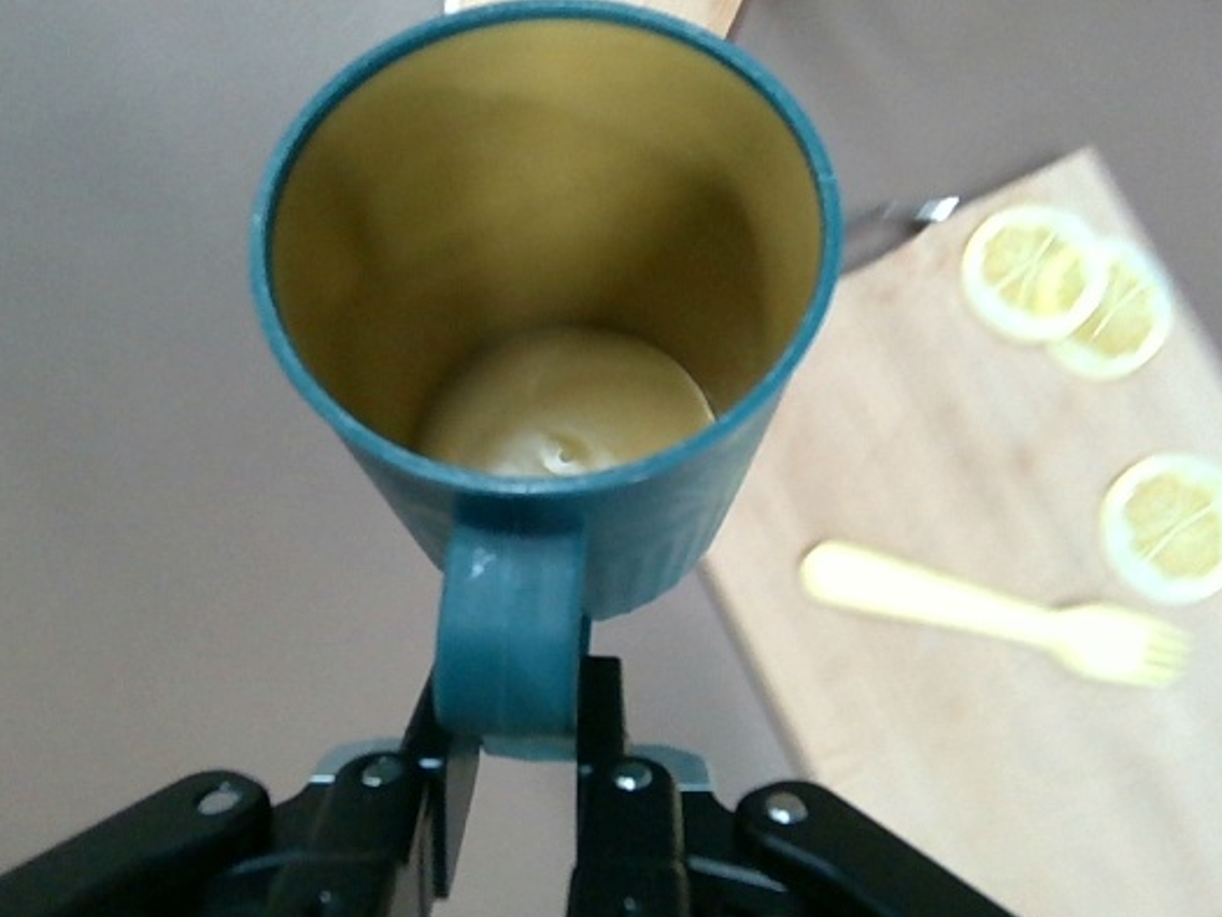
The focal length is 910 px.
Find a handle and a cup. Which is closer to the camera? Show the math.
Handle: pixel (860, 578), depth ≈ 37.4 cm
Cup: pixel (548, 222), depth ≈ 17.0 cm
Compare the depths: 17.0 < 37.4
Answer: cup
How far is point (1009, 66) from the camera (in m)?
0.43
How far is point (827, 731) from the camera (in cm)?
37.1
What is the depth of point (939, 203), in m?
0.41
